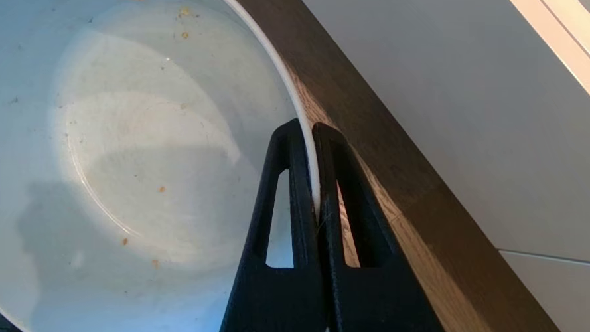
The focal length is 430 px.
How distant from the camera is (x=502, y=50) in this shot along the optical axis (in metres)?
0.34

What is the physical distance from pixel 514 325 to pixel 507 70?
1.646 ft

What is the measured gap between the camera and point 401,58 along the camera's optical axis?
47.7 cm

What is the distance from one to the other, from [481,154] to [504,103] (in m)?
0.10

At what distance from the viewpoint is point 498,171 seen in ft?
1.51

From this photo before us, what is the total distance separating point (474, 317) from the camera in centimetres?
68.5

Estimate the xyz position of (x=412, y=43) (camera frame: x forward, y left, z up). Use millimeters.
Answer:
(438, -119, 125)

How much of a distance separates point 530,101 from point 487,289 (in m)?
0.43

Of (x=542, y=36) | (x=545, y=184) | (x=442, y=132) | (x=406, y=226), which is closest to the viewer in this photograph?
(x=542, y=36)

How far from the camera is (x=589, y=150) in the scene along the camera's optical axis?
0.33 m

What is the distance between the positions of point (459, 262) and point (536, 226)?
242mm

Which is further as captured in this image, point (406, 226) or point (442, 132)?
point (406, 226)

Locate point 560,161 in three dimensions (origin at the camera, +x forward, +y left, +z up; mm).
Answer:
(367, -221, 4)

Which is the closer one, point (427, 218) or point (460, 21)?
point (460, 21)

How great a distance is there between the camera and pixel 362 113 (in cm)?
70.8

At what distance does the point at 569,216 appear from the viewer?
406mm

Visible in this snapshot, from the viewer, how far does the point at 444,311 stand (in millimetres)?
681

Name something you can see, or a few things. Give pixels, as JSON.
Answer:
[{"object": "small round glossy white bowl", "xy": [101, 148]}]
